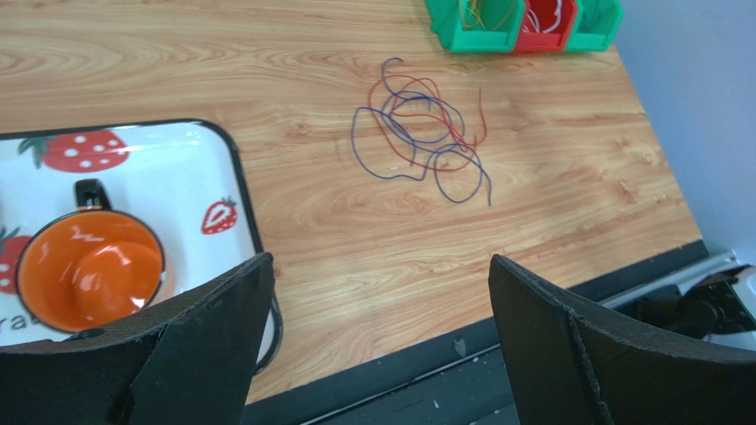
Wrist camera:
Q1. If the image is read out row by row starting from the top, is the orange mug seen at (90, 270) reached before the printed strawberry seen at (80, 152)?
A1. No.

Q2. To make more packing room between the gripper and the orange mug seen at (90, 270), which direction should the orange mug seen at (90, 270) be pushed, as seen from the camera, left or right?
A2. Left.

